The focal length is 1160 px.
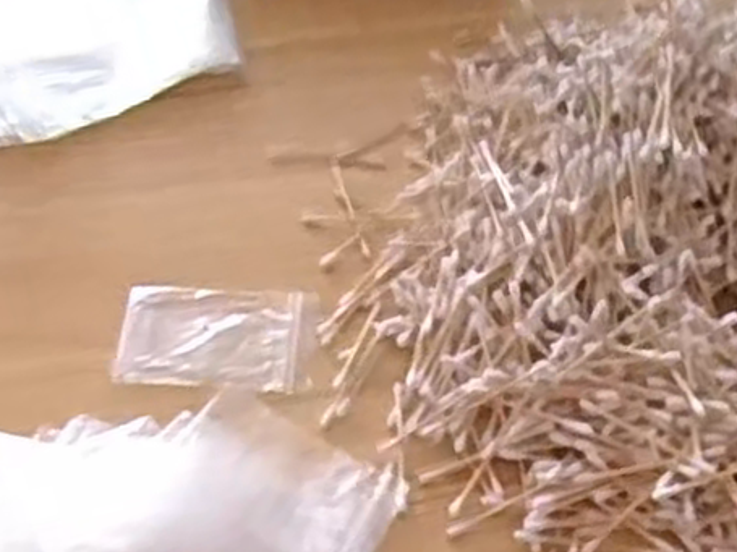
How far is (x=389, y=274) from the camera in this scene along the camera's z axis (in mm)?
621

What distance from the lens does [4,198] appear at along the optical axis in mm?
647

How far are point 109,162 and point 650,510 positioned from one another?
0.36m

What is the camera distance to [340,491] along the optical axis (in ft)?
1.73

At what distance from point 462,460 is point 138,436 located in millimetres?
149

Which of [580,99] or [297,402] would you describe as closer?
[297,402]

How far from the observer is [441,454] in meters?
0.55

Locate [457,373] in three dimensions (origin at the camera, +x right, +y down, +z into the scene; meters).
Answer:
(0.044, 0.048, 0.566)

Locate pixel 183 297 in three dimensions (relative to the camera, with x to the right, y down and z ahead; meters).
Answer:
(-0.095, 0.012, 0.604)

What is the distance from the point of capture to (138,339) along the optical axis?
0.59m

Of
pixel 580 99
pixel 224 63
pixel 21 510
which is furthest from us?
pixel 224 63

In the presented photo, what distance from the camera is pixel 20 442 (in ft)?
1.73

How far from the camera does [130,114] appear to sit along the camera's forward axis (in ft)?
2.31

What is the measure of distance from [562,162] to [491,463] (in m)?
0.16

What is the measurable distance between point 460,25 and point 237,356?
0.29 meters

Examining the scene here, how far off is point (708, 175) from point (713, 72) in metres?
0.06

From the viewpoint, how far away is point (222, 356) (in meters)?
0.59

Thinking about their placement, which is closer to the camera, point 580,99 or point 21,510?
point 21,510

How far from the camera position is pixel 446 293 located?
1.917 ft

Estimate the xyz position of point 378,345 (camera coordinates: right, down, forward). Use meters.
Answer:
(0.005, 0.035, 0.583)

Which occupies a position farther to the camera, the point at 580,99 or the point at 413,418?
the point at 580,99

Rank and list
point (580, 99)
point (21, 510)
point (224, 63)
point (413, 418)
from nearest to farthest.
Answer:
1. point (21, 510)
2. point (413, 418)
3. point (580, 99)
4. point (224, 63)

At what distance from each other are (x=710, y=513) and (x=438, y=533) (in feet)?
0.40
